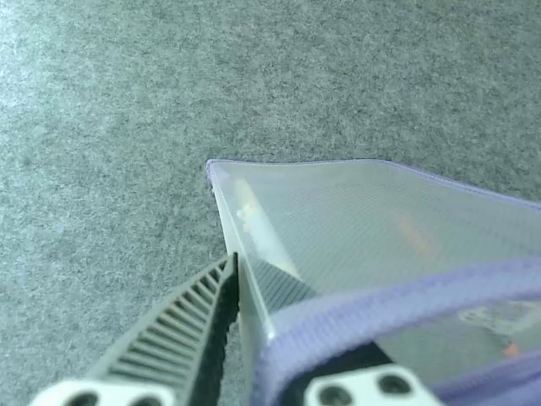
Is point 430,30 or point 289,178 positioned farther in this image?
point 430,30

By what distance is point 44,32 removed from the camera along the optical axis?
290 mm

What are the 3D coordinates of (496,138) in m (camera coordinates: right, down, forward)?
(0.182, -0.052, 0.307)

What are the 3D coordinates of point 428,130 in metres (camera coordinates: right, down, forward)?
(0.126, -0.057, 0.303)

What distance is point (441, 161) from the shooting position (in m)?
0.297

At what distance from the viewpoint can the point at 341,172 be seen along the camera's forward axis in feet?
0.849

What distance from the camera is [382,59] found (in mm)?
315

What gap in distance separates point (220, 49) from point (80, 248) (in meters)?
0.180

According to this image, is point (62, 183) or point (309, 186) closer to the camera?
point (309, 186)

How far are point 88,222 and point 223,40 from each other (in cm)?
17.2

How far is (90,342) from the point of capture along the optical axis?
0.242 meters

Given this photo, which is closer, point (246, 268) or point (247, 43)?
point (246, 268)

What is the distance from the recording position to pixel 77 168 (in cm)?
26.8

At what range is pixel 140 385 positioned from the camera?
0.077 metres

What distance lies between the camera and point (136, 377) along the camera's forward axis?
0.082 m

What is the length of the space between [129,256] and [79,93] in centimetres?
12.7

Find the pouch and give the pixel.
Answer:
(372, 229)

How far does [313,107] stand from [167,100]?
0.364ft
